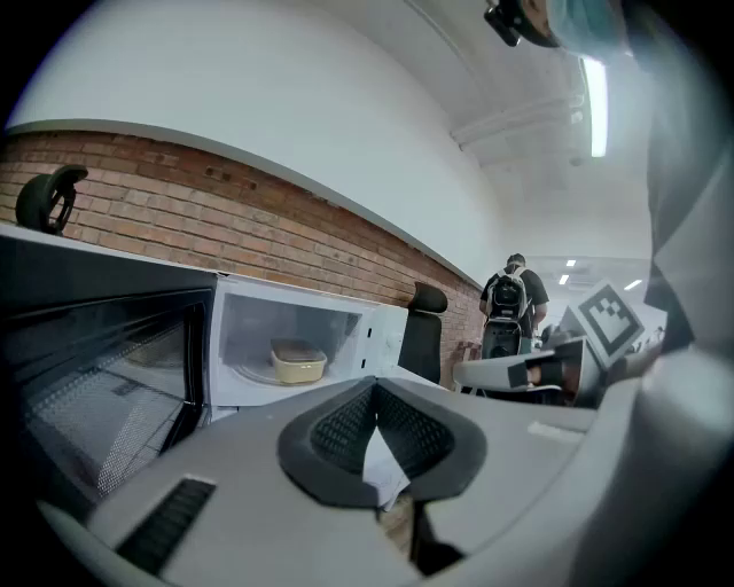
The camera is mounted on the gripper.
### Is the camera closer to the point at (x=453, y=303) than to the point at (x=252, y=337)?
No.

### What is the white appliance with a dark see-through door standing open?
It is a microwave oven.

### how far the point at (x=284, y=155) from the container located at (x=298, y=362)
In mm, please.
About 710 mm, straight-line.

### What depth would a depth sensor at the camera report for the container located at (x=298, y=362)? In mm, please.
Maybe 328 mm.

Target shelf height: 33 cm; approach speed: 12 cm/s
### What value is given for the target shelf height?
The target shelf height is given as 33 cm.

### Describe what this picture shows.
A fisheye view from a gripper shows an open white microwave with a pale yellow food container inside, a brick wall behind it, and a person wearing a backpack in the background.

